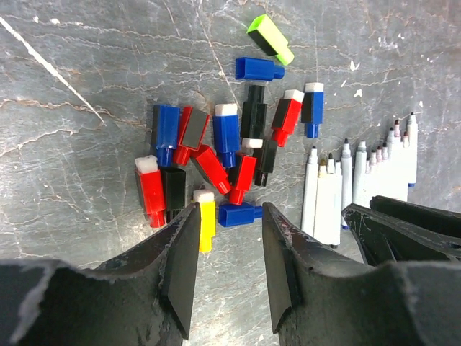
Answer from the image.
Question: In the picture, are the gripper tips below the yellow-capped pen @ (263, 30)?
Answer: Yes.

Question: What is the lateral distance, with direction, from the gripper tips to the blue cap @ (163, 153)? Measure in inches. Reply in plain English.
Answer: I need to move sideways to line up with the blue cap @ (163, 153), and the move is 1.5 inches to the left.

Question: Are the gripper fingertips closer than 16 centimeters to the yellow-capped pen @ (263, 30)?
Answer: Yes.

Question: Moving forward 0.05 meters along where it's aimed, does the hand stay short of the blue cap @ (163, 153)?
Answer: No.

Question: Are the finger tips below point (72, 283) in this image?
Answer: No.

